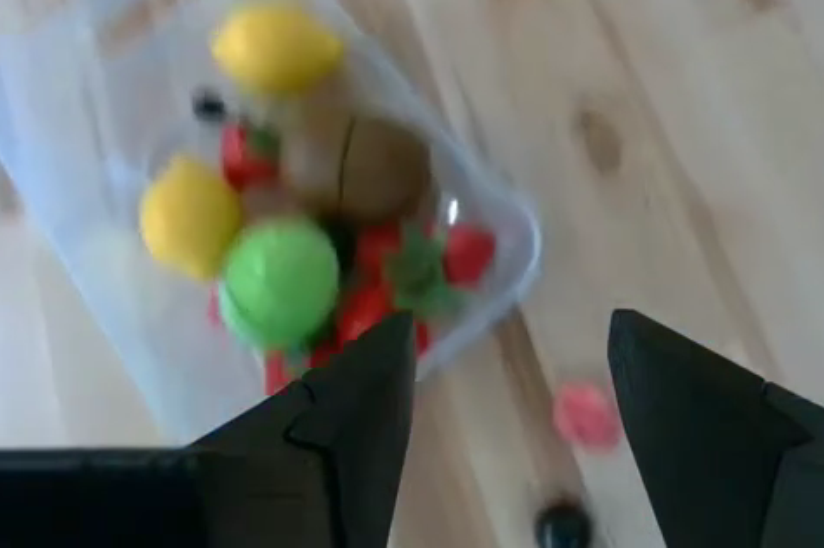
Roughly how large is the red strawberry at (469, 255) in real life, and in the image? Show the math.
Actual span ≈ 2.5 cm
Edge pixels: (469, 226), (469, 285)
Apparent span = 285 − 226 = 59 px
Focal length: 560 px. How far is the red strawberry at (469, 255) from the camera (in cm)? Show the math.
Distance = focal length × actual span ÷ apparent span = 560 × 2.5 ÷ 59 = 23.7 cm
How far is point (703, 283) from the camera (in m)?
0.26
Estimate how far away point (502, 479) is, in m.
0.24
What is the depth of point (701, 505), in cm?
7.4
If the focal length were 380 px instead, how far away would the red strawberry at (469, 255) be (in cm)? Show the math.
Distance = focal length × actual span ÷ apparent span = 380 × 2.5 ÷ 59 = 16.1 cm
